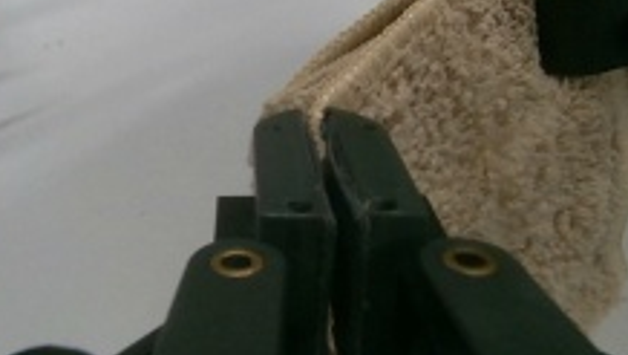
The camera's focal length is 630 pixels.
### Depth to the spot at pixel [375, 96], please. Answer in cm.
11.4 cm.

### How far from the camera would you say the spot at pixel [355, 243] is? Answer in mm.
78 mm.

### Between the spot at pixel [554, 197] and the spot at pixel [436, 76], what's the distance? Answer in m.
0.061 m.

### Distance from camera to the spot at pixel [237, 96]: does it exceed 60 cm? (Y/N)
N.

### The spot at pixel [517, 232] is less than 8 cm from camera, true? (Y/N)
N.

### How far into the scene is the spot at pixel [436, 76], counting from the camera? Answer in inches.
5.0 in.

